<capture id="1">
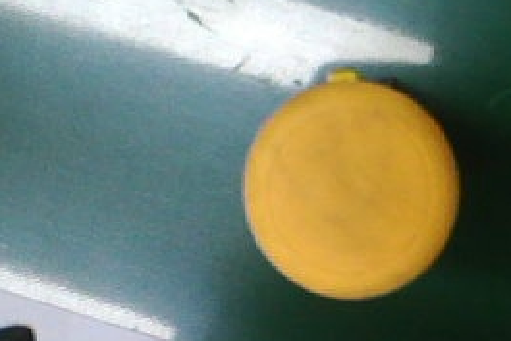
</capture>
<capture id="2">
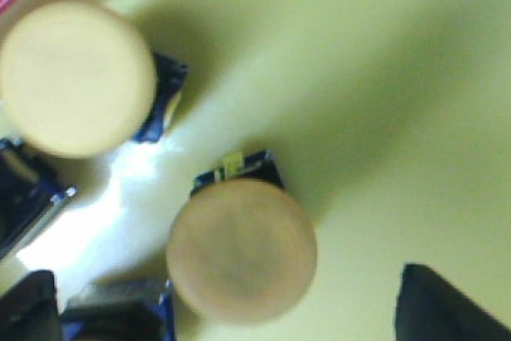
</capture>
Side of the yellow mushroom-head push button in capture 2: left.
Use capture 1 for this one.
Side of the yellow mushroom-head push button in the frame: right.
